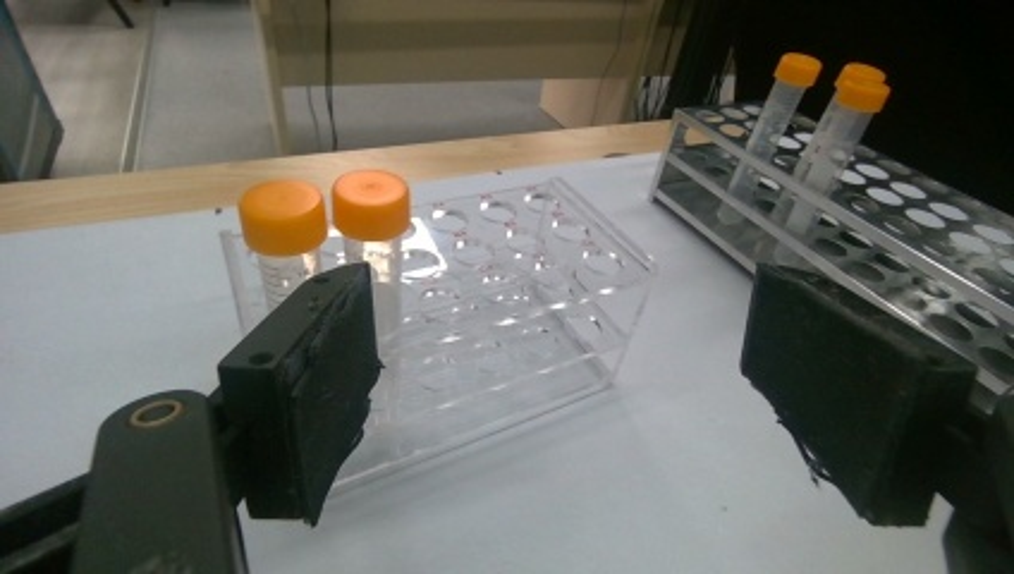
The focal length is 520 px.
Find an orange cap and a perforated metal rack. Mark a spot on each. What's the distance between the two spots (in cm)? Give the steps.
Orange cap: pixel (371, 206), depth: about 13.4 cm
Perforated metal rack: pixel (909, 242), depth: about 25.1 cm
Gap across the image: about 23.2 cm
Depth gap = 25.1 - 13.4 = 11.7 cm
Straight-line distance = sqrt(gap across the image^2 + depth gap^2) = sqrt(23.2^2 + 11.7^2) = 26.0 cm
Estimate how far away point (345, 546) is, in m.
0.184
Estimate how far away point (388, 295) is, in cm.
16.0
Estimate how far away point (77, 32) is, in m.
2.519
